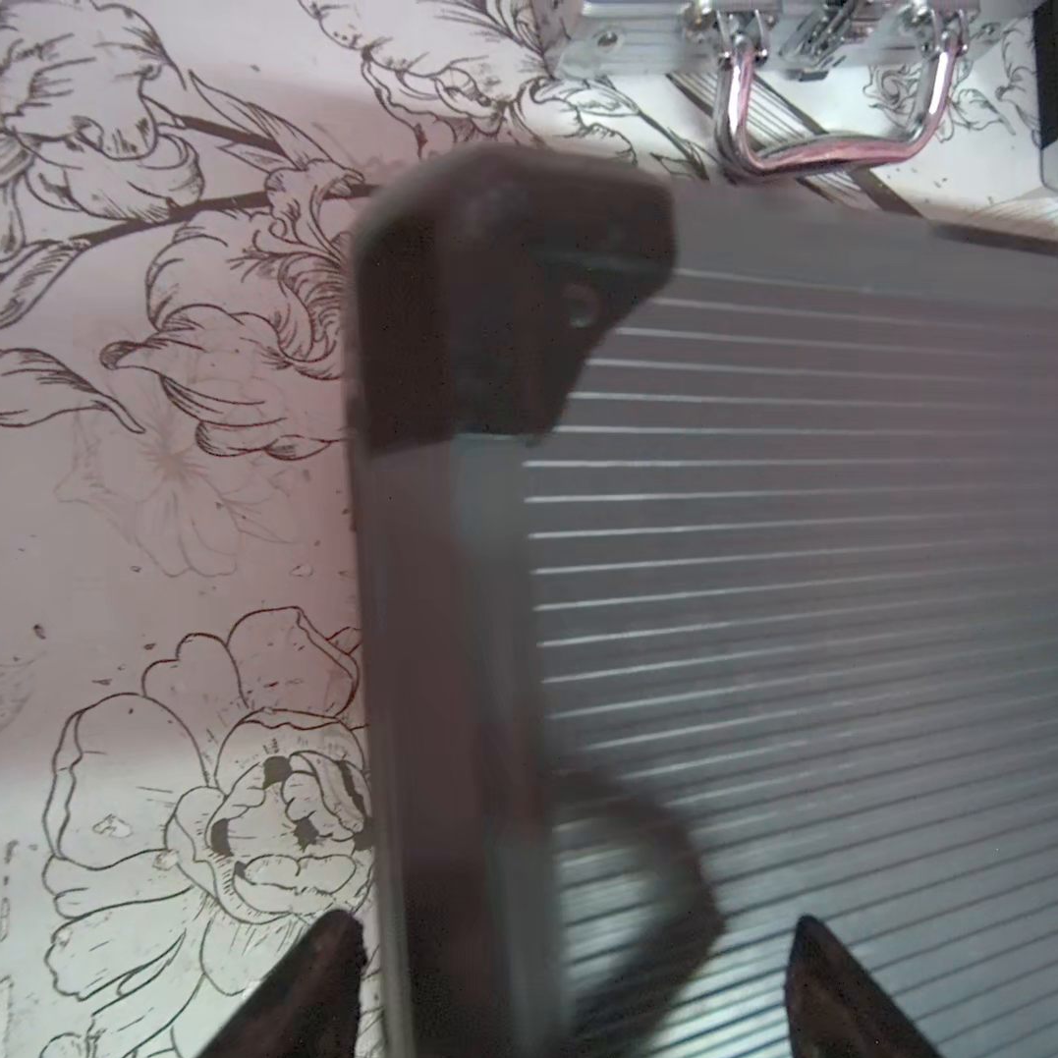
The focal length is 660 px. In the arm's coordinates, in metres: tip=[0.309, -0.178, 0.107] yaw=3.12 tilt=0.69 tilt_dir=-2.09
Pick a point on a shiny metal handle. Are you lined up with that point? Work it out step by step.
Shiny metal handle: pixel (826, 153)
Where the gripper would land if it went straight down: (451, 816)
Error right in the picture ~ 0.130 m
Error up in the picture ~ 0.212 m
Picture right, in the arm's axes = (cos(yaw), sin(yaw)) = (cos(3.12), sin(3.12)) = (-1.000, 0.022)
Picture up, in the arm's axes = (-sin(yaw), cos(yaw)) = (-0.022, -1.000)
Move = error right * picture right + error up * picture up = 0.130 * (-1.000, 0.022) + 0.212 * (-0.022, -1.000) = (-0.135, -0.209) m
Target = tip + move = (0.309, -0.178) + (-0.135, -0.209) = (0.174, -0.387) m
Length of the move = sqrt((-0.135)**2 + (-0.209)**2) = 0.249 m
Lined up (within 0.02 m)? 0.249 >= 0.02, so no
